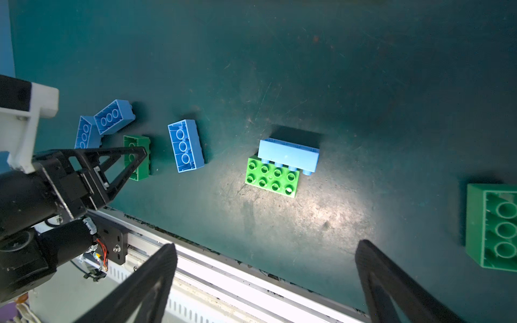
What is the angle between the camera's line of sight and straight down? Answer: 21 deg.
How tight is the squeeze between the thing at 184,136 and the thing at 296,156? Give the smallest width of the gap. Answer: 8.8 cm.
